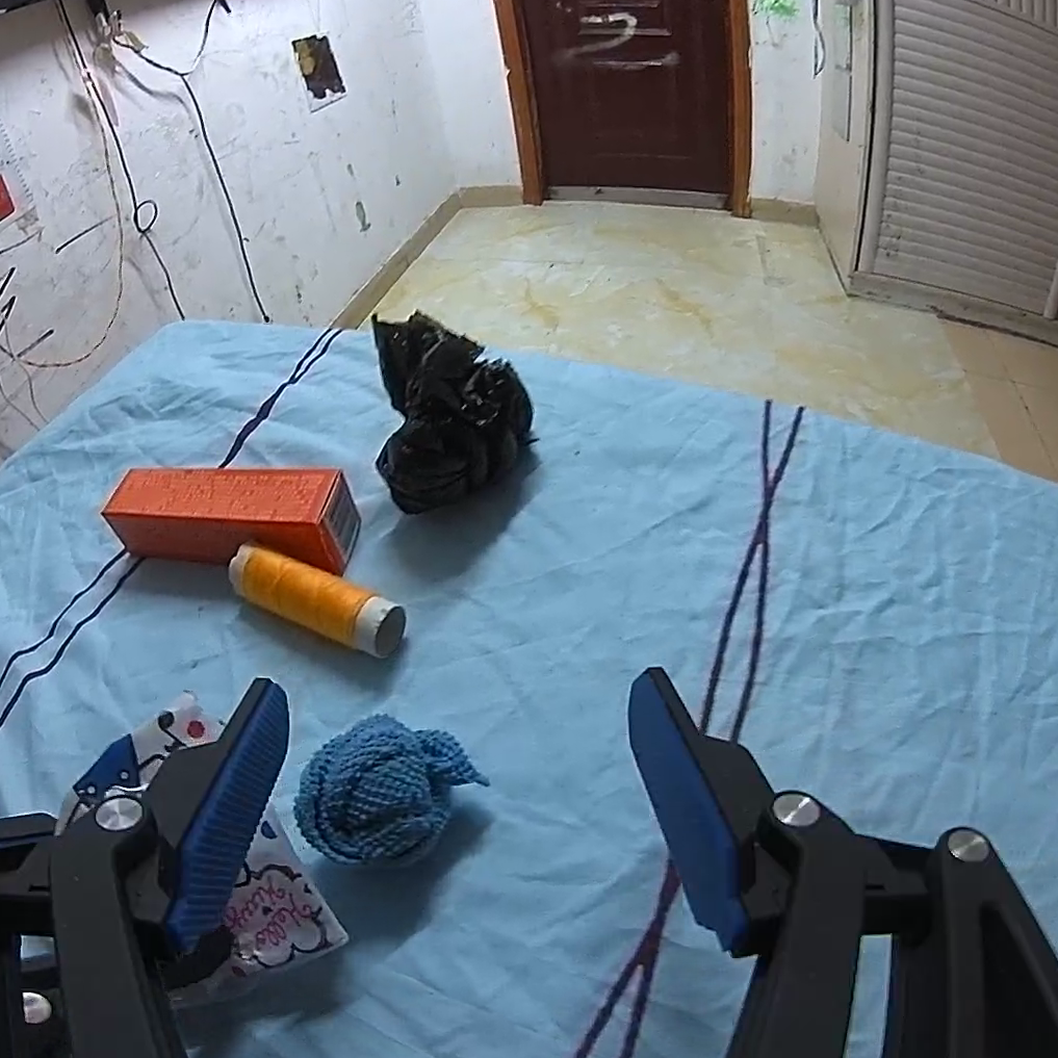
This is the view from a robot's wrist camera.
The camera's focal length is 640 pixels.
> In this image, is the orange box narrower than 0.043 meters? Reply YES or NO.
YES
> What's the distance from my viewpoint to the light blue cloth seen at (955,661) (meters)? Just the number.
0.139
